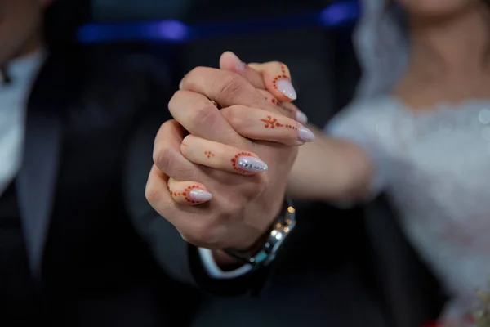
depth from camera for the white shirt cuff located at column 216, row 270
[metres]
About 0.549 m.
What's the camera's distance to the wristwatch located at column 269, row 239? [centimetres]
Its depth is about 52.4 cm.
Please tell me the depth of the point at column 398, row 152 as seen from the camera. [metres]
Roughly 0.750 m from the viewpoint.
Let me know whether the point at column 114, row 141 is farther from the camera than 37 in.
No.
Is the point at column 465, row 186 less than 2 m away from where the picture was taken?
Yes.
